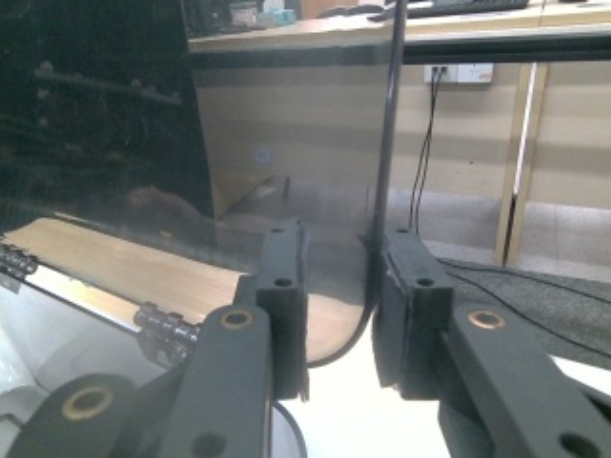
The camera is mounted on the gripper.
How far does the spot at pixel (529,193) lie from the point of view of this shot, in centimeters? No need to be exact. 120 cm from the camera.
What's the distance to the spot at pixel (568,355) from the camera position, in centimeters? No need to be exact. Around 104 cm.
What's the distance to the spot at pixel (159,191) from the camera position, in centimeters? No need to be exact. 18 cm, roughly.
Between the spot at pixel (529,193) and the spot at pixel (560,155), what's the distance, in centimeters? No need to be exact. Roughly 13 cm in a straight line.
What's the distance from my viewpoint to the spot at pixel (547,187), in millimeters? It's 1166 mm away.
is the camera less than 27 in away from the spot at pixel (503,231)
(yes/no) No.
